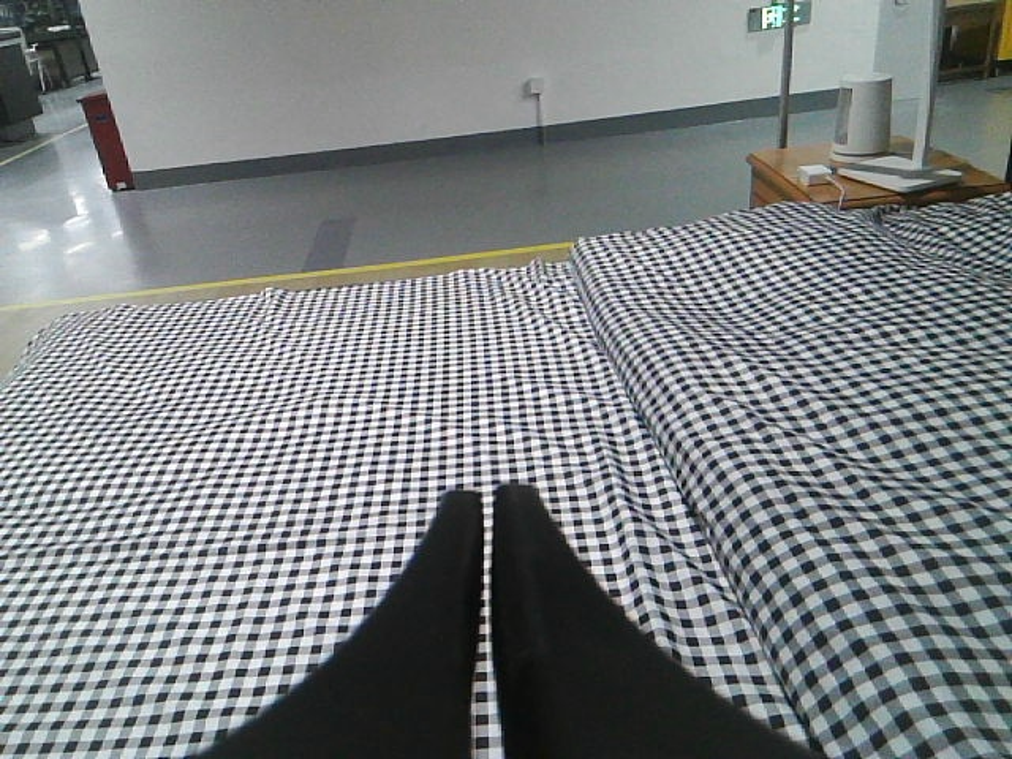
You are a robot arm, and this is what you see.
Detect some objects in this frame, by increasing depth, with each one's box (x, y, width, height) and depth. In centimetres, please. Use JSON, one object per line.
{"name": "metal pole", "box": [911, 0, 35, 169], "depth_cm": 169.5}
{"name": "white cylindrical container", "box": [832, 73, 60, 87], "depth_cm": 179.3}

